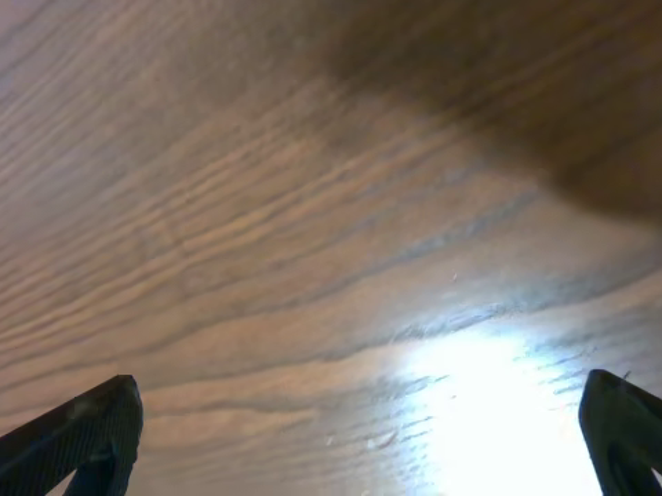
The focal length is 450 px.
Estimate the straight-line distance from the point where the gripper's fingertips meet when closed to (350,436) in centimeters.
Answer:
10.1

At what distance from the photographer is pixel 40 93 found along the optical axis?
0.213 m

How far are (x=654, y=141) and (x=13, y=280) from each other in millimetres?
297

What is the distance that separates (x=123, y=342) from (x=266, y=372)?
0.081 m

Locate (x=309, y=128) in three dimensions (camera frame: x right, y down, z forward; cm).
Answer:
(-0.8, -4.4, 16.6)

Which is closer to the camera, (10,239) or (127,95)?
(127,95)

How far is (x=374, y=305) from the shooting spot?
6.68 inches

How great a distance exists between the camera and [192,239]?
7.75 inches

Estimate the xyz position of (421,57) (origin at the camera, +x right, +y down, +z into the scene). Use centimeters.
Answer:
(3.0, -6.3, 14.5)

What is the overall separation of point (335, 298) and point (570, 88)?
4.24 inches

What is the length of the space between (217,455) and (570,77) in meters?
0.216

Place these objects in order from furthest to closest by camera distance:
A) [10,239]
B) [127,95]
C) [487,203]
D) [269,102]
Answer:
[10,239]
[127,95]
[269,102]
[487,203]

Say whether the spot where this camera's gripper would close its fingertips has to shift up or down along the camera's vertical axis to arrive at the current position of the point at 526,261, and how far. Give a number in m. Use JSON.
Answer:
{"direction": "up", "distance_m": 0.030}

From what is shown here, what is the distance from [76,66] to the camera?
0.202m

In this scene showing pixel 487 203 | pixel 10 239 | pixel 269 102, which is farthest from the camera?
pixel 10 239

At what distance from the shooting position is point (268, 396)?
7.79 inches

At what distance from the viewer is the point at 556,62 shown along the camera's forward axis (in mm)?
130

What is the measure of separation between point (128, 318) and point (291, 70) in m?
0.141

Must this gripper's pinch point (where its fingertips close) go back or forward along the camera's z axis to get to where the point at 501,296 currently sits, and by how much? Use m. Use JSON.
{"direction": "forward", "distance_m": 0.056}

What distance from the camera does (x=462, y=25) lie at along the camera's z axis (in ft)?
0.455

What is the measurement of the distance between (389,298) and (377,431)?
0.057 meters

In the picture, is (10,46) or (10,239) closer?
(10,46)

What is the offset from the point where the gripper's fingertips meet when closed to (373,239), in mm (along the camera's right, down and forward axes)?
(10, -38, 70)

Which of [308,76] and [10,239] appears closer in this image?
[308,76]

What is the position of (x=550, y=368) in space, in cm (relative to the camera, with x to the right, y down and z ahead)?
(7.6, 4.1, 14.9)

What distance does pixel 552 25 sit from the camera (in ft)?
0.423

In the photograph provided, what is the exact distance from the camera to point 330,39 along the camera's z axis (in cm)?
15.6
